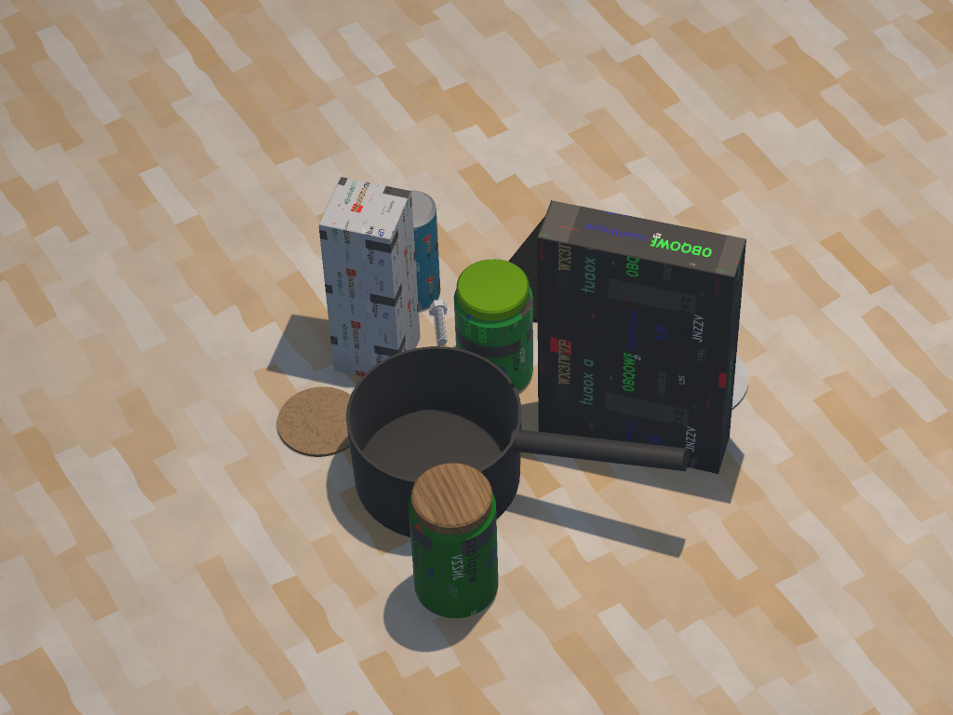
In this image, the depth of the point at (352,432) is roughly 2.46 m.
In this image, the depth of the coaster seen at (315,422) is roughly 2.55 m.
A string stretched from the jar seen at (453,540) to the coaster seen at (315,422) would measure 0.31 m.
